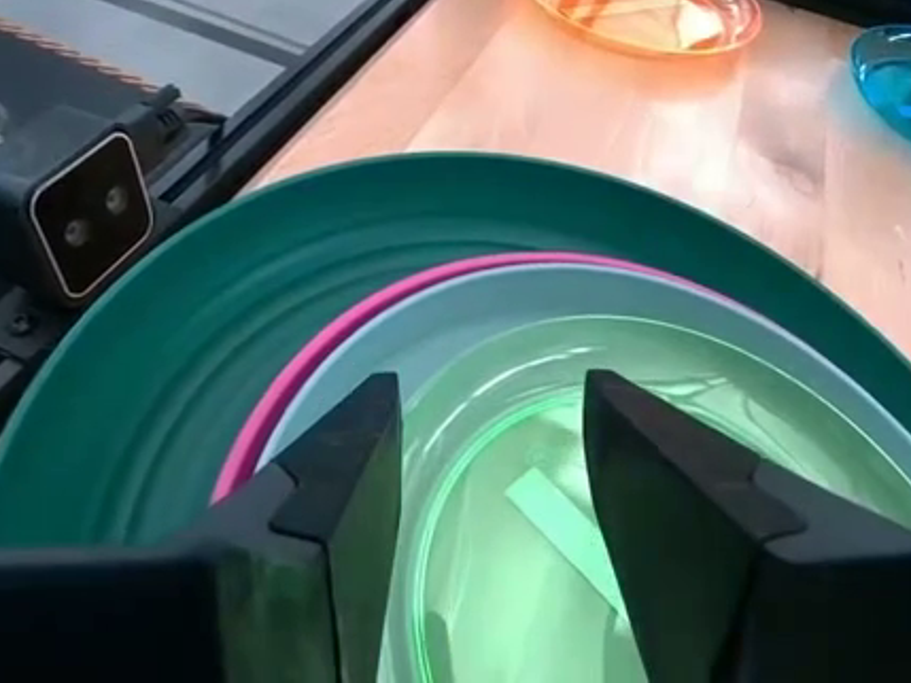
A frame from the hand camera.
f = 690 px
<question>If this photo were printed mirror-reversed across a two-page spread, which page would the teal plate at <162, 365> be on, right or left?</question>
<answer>right</answer>
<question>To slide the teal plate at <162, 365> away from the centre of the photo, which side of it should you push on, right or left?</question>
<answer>right</answer>
